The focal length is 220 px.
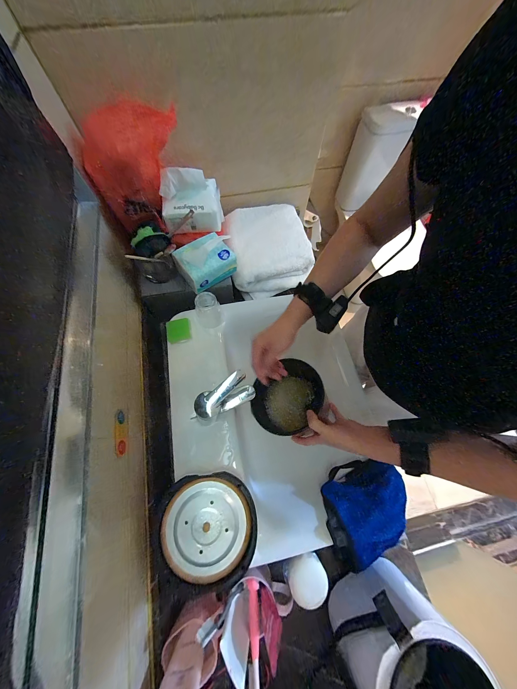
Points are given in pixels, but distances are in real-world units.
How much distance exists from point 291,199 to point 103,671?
3.311 ft

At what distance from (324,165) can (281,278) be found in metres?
0.874

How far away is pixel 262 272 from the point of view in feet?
2.008

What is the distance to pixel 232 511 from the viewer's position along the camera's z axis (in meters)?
0.396

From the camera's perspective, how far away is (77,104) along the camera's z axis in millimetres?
464

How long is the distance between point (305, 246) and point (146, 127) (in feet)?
1.456

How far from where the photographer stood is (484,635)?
70.6cm

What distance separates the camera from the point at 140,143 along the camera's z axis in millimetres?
436

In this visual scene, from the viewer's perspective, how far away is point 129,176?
45.4 cm

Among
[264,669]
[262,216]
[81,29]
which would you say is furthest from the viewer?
[262,216]

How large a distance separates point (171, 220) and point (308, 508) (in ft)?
2.225

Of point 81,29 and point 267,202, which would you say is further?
point 267,202

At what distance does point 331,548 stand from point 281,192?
2.883 feet

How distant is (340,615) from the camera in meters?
0.380

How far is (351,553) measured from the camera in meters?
0.423

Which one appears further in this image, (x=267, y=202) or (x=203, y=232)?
(x=267, y=202)

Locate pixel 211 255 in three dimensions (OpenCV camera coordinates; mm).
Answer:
(-109, -207, 506)

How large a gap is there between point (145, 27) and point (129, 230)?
30.4cm

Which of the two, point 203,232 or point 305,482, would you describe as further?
point 203,232

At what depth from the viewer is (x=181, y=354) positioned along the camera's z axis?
1.737 ft

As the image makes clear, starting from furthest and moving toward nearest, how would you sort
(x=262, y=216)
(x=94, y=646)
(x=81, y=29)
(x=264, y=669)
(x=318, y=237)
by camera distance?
(x=318, y=237), (x=262, y=216), (x=264, y=669), (x=81, y=29), (x=94, y=646)

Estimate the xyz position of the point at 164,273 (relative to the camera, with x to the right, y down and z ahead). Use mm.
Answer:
(-234, -178, 547)

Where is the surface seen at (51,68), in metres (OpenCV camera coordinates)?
(-0.375, -0.502, 0.395)
